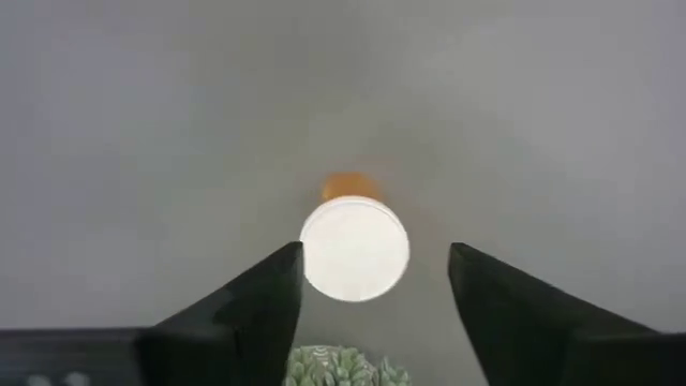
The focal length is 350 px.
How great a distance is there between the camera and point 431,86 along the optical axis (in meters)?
0.179

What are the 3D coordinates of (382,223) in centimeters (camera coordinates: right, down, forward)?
(1.4, 1.1, 13.7)

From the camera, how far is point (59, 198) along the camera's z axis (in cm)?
18.8

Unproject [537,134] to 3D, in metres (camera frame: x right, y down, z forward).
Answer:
(0.105, -0.034, 0.188)

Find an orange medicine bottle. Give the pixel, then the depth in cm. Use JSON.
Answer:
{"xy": [354, 249], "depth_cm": 13.8}

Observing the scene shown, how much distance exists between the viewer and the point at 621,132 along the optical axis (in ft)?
0.622

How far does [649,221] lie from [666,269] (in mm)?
38

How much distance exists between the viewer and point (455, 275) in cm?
10.0

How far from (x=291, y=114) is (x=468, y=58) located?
9.5 cm

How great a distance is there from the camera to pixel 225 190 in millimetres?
191

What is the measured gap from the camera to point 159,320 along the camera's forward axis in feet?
0.693

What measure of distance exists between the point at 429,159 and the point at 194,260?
0.146 meters

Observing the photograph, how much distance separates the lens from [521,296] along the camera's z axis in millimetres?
70

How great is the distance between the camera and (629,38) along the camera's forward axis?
0.175 meters

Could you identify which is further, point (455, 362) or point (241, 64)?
point (455, 362)

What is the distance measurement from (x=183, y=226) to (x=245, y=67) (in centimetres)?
9.5
